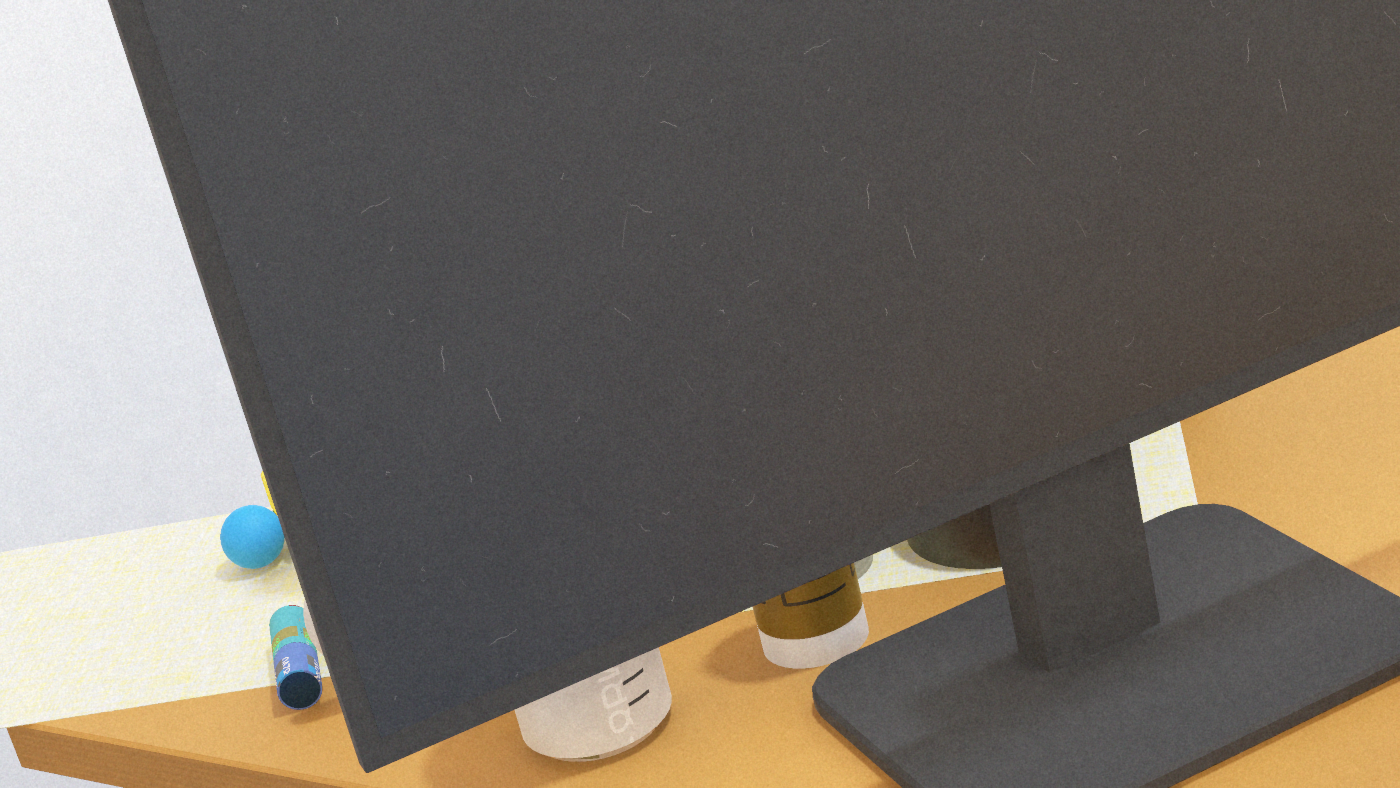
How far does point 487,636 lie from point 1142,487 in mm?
399

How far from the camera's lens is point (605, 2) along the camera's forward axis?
860mm

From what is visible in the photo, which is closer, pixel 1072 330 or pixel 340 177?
pixel 340 177

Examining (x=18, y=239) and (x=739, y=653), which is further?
(x=18, y=239)

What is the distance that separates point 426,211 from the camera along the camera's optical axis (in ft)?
2.804

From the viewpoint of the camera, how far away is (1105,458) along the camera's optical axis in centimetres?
101.8

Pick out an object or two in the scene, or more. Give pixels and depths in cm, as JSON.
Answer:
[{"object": "ball", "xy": [252, 536], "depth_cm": 130.4}]

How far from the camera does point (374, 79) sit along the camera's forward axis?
83.4 centimetres

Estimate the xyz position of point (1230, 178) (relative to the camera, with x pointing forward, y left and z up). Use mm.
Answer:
(991, -209, 85)

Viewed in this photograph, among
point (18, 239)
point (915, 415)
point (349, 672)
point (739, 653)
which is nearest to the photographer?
point (349, 672)

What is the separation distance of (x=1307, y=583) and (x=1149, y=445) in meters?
0.179

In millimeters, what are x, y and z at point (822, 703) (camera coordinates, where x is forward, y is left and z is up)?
(1058, -52, -130)

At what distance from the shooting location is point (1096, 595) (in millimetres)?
1036

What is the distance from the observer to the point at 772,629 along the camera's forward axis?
110.5 cm

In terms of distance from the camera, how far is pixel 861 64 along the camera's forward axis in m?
0.908

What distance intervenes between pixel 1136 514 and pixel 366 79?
1.261 ft

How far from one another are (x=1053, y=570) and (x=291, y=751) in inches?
14.23

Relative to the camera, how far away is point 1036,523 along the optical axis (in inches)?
39.88
